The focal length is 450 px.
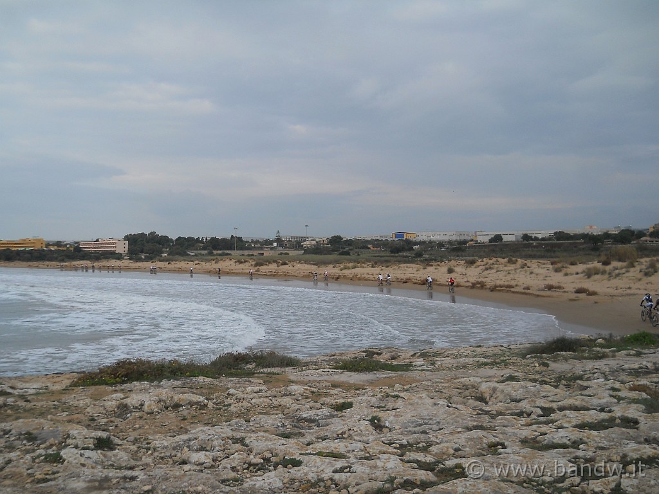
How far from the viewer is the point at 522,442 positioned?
503 centimetres

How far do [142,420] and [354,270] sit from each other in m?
50.1

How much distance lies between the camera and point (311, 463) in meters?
4.70

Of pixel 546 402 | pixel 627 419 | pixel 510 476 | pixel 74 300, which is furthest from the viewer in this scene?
pixel 74 300

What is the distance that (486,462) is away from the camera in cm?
444

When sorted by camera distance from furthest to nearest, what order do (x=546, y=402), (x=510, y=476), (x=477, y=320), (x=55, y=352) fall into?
1. (x=477, y=320)
2. (x=55, y=352)
3. (x=546, y=402)
4. (x=510, y=476)

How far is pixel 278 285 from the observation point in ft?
146

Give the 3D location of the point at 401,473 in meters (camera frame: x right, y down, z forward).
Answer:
(0.69, 2.18, 4.33)

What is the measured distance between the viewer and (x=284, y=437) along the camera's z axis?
5.64m

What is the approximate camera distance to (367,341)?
16281 mm

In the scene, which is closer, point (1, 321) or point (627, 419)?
point (627, 419)

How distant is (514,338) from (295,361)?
8836 millimetres

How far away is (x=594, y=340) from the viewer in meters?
12.4

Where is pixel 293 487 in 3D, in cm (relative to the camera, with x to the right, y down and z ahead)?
(-34, 229, 425)

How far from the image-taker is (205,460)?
16.0ft

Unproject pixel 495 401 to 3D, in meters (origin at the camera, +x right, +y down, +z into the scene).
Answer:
(2.60, 2.41, 7.01)

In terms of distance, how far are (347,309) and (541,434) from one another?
21.0 m

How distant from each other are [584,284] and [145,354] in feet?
91.6

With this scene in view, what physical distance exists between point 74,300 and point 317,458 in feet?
104

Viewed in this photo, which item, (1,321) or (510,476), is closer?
(510,476)

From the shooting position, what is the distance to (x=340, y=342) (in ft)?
52.9

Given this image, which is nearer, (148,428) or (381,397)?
(148,428)

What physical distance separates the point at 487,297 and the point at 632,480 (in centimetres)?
2710
